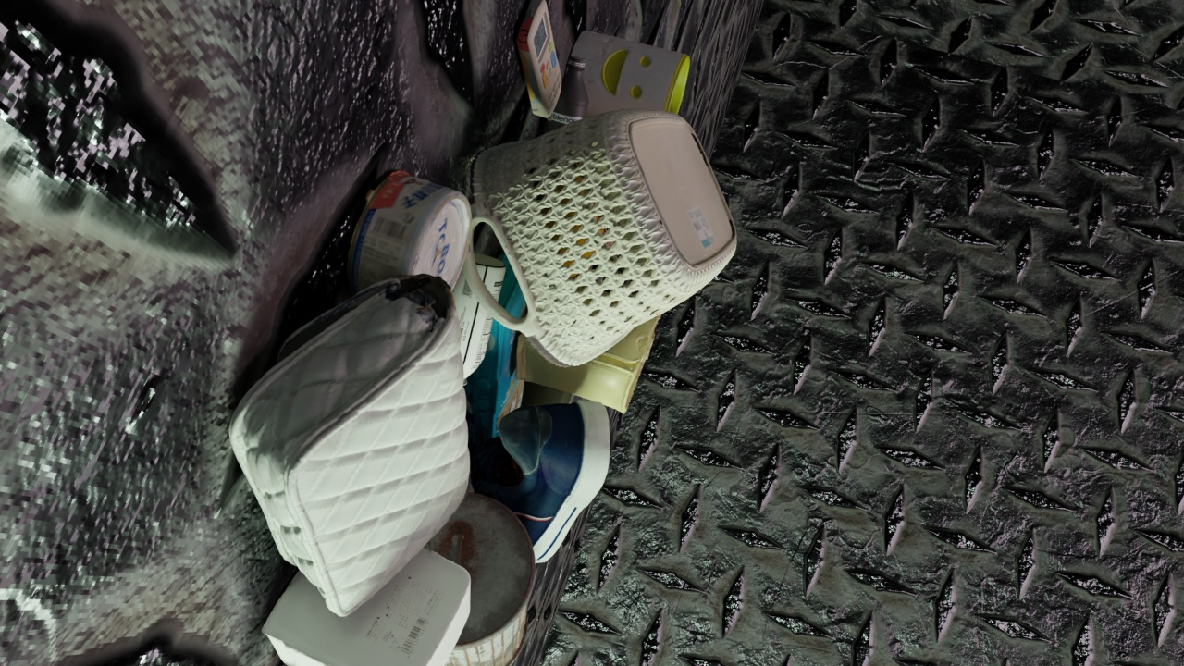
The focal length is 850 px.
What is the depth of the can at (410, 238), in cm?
51.5
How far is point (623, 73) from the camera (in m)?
0.796
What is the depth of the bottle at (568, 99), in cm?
78.8
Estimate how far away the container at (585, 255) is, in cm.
68.2
